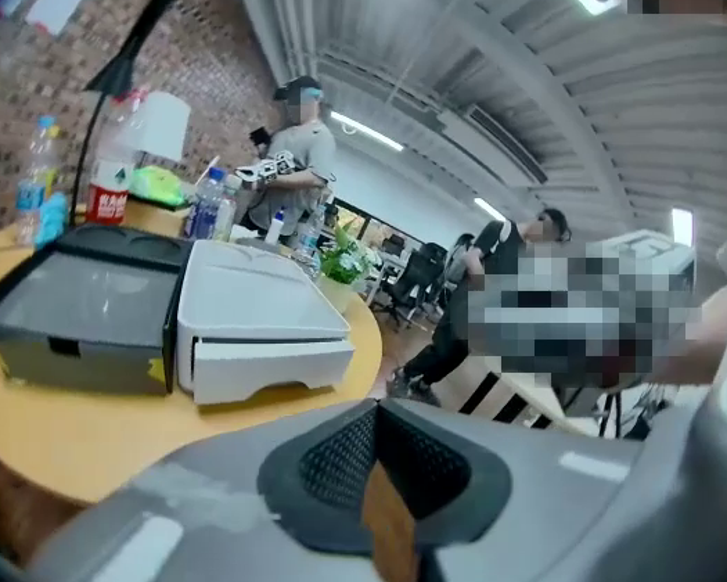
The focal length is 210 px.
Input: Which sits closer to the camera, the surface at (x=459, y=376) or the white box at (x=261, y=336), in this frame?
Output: The white box at (x=261, y=336).
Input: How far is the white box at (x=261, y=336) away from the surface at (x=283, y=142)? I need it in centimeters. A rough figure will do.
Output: I get 115 cm.
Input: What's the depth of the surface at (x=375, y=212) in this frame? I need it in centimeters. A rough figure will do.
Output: Somewhere near 389 cm.
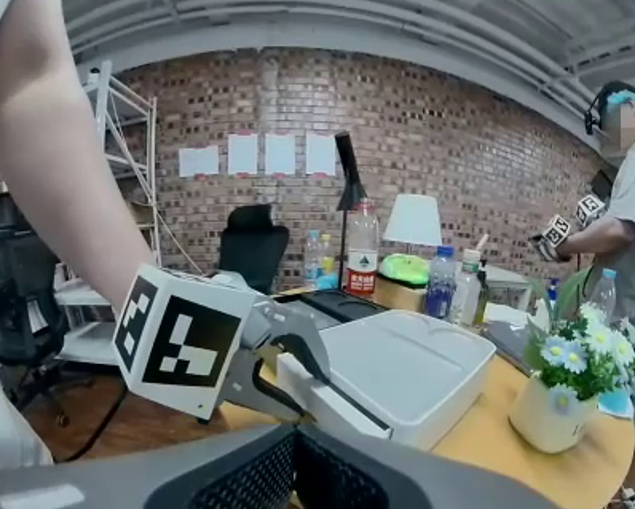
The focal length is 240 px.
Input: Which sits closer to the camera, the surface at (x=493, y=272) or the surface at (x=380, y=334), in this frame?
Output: The surface at (x=380, y=334).
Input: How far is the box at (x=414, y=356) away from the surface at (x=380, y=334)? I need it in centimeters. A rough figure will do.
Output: I get 7 cm.
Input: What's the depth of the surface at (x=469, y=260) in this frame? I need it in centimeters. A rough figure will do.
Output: Somewhere near 54 cm.
